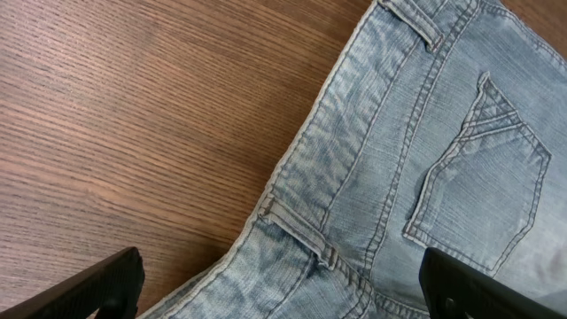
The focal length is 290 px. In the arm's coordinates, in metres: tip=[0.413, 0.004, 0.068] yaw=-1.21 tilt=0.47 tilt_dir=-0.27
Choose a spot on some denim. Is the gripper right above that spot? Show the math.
Denim: at (422, 167)
Spot straight below the gripper: (243, 206)
Offset right in the picture ≈ 0.130 m
Offset up in the picture ≈ 0.022 m
Picture right, in the arm's axes = (cos(yaw), sin(yaw)) = (cos(-1.21), sin(-1.21)) = (0.353, -0.936)
Picture up, in the arm's axes = (-sin(yaw), cos(yaw)) = (0.936, 0.353)
Move = offset right · picture right + offset up · picture up = 0.130 · (0.353, -0.936) + 0.022 · (0.936, 0.353) = (0.066, -0.114) m
Target = tip + move = (0.413, 0.004) + (0.066, -0.114) = (0.479, -0.110) m
Length of the move = √(0.066² + (-0.114)²) = 0.132 m
Lined up (within 0.02 m)? 0.132 ≥ 0.02, so no
